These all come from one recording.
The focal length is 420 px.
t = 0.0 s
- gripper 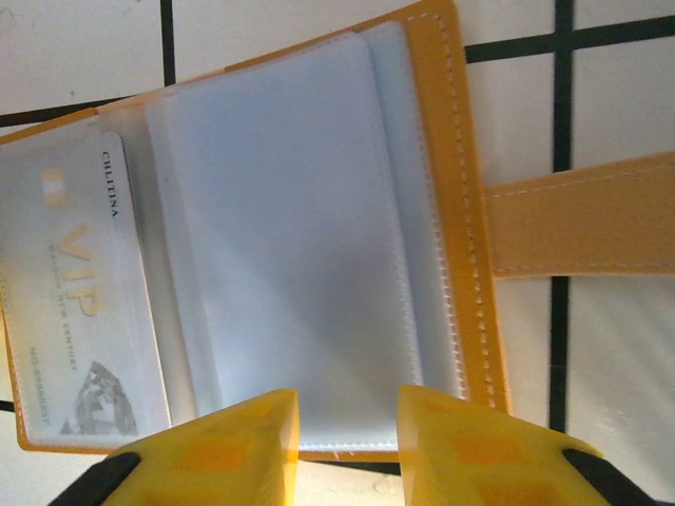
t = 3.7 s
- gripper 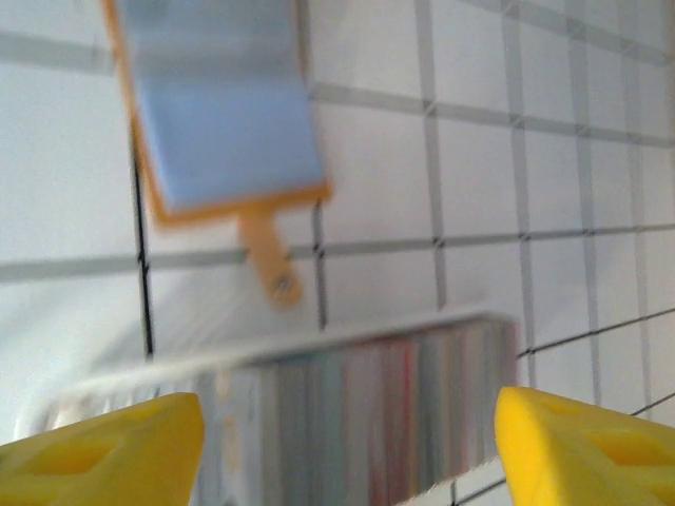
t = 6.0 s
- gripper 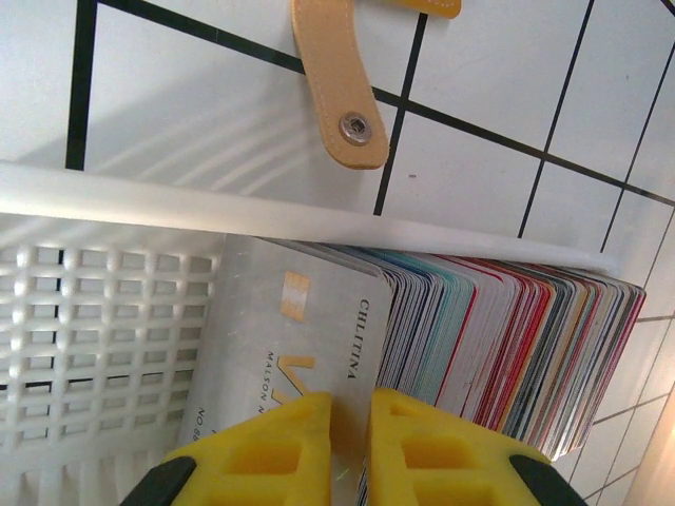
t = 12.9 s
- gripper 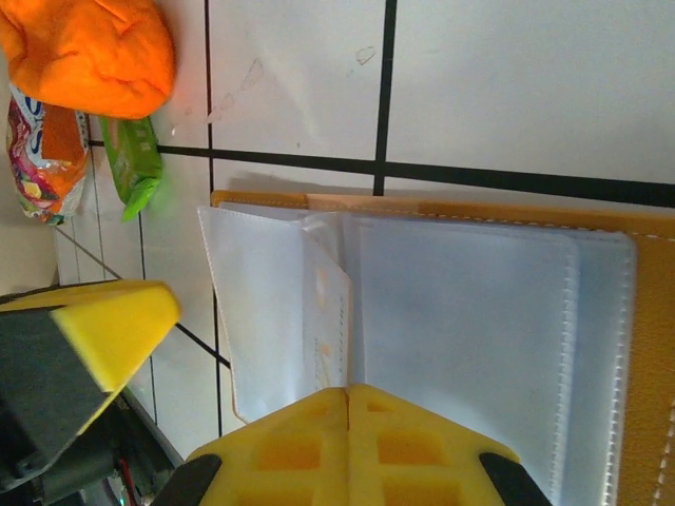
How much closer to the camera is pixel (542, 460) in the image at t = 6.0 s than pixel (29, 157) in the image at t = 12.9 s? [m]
0.236

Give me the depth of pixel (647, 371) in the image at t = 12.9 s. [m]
0.073

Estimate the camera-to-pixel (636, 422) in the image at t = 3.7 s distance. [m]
0.070

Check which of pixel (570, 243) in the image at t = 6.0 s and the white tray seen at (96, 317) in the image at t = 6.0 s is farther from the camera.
pixel (570, 243) in the image at t = 6.0 s

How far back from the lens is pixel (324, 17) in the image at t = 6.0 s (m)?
0.122

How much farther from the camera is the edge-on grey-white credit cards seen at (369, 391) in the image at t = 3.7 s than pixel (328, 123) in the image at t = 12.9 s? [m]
0.080

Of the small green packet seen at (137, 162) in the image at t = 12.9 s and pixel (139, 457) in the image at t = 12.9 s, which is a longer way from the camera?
pixel (139, 457) in the image at t = 12.9 s

